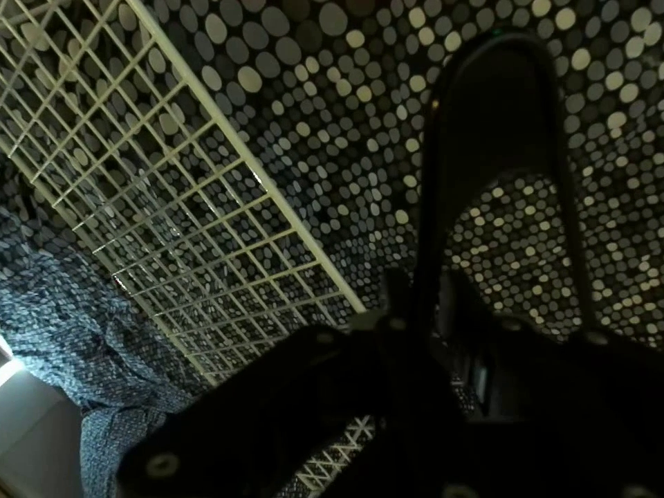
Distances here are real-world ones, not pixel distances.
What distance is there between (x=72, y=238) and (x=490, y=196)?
66.5 centimetres

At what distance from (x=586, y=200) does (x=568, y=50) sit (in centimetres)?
11.9

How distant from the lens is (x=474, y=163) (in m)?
0.150

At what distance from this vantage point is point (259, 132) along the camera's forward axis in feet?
1.568

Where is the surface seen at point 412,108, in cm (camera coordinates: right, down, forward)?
(6.3, -11.0, 39.9)

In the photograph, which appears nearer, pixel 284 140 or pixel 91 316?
pixel 284 140

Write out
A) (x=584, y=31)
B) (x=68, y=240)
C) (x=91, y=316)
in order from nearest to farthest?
1. (x=584, y=31)
2. (x=68, y=240)
3. (x=91, y=316)

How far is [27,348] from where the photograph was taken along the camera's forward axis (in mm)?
1270

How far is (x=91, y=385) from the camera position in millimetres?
1190

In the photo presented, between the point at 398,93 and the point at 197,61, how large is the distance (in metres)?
0.185

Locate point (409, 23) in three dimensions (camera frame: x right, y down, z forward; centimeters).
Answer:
(5.6, -16.3, 36.9)

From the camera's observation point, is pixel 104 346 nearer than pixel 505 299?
No

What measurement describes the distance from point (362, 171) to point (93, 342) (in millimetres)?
824

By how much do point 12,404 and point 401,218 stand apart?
1437mm

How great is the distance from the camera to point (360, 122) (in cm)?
43.3

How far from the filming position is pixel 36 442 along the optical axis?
139.8 cm

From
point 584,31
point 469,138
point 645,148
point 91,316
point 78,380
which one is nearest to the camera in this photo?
point 469,138

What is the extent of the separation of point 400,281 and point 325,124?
317mm

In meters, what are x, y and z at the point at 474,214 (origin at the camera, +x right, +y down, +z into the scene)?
(0.120, -0.029, 0.431)

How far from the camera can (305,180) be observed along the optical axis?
1.636ft

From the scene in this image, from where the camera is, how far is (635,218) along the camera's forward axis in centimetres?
39.9

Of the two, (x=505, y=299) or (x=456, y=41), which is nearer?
(x=456, y=41)

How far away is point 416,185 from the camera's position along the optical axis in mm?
436
